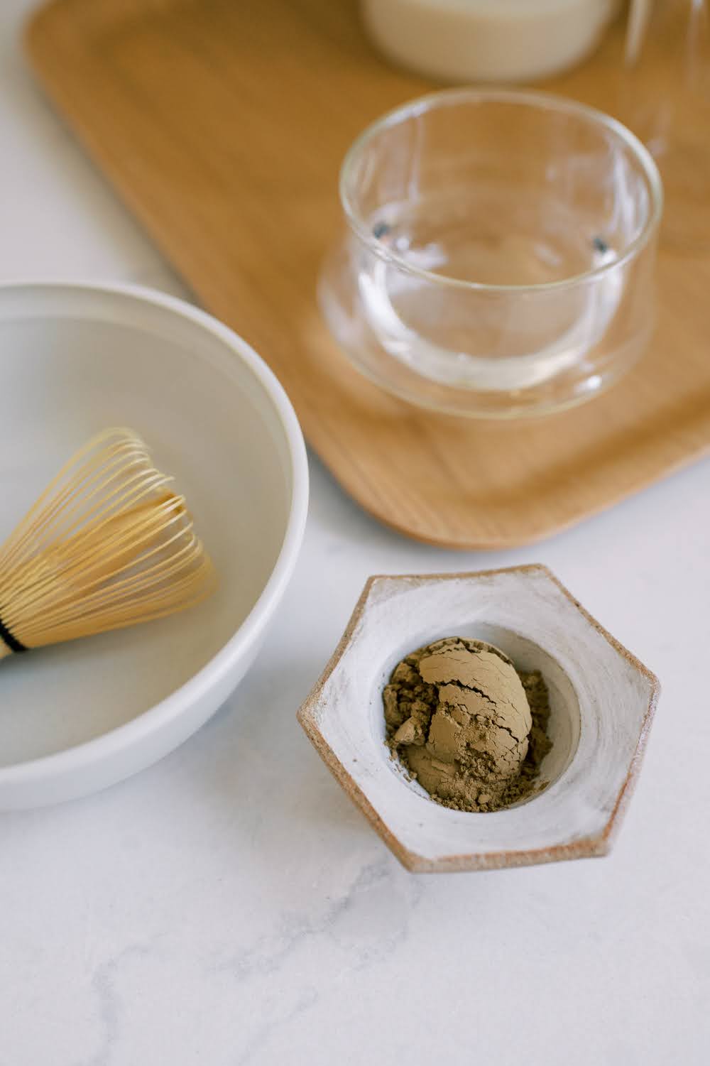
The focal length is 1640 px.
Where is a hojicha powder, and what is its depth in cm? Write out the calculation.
Position in the image: (468, 724)
Endpoints: (410, 653), (525, 794)
Apparent span = √((525 − 410)² + (794 − 653)²) = 182 px
Real span ≈ 3.8 cm
Depth = focal length × real span ÷ apparent span = 1640 × 3.8 ÷ 182 = 34.2 cm
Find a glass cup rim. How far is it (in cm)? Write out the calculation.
Position in the image: (501, 97)
Endpoints: (341, 174), (661, 183)
Apparent span = √((661 − 341)² + (183 − 174)²) = 320 px
Real span ≈ 8.6 cm
Depth = focal length × real span ÷ apparent span = 1640 × 8.6 ÷ 320 = 44.1 cm
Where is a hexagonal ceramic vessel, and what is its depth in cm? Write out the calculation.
Position in the image: (577, 716)
Endpoints: (327, 668), (637, 761)
Apparent span = √((637 − 327)² + (761 − 668)²) = 324 px
Real span ≈ 6.8 cm
Depth = focal length × real span ÷ apparent span = 1640 × 6.8 ÷ 324 = 34.4 cm
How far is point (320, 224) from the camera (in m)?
0.474
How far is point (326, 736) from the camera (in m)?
0.334
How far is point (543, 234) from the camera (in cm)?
46.7
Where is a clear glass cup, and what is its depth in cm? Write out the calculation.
Position in the image: (495, 253)
Endpoints: (335, 333), (654, 172)
Apparent span = √((654 − 335)² + (333 − 172)²) = 357 px
Real span ≈ 9.7 cm
Depth = focal length × real span ÷ apparent span = 1640 × 9.7 ÷ 357 = 44.6 cm
